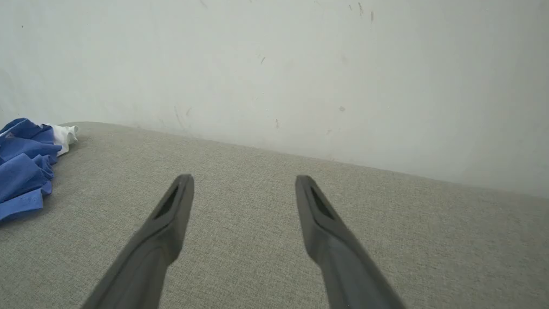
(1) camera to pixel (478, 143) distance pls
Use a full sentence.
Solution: The estimated depth of pixel (478, 143) from the camera is 45.0 cm.
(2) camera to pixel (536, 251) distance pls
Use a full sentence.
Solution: The estimated depth of pixel (536, 251) from the camera is 27.1 cm.
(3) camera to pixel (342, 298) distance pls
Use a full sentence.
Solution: The estimated depth of pixel (342, 298) from the camera is 6.9 cm.
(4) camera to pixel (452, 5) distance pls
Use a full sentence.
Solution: The estimated depth of pixel (452, 5) from the camera is 36.8 cm.
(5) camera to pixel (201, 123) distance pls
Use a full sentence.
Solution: The estimated depth of pixel (201, 123) from the camera is 63.4 cm.
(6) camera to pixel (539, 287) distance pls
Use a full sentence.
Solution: The estimated depth of pixel (539, 287) from the camera is 23.5 cm.
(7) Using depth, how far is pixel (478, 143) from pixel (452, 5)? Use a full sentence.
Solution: The distance of pixel (478, 143) from pixel (452, 5) is about 21.6 cm.
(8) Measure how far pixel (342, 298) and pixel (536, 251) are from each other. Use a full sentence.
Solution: The estimated distance from pixel (536, 251) to pixel (342, 298) is 31.3 cm.
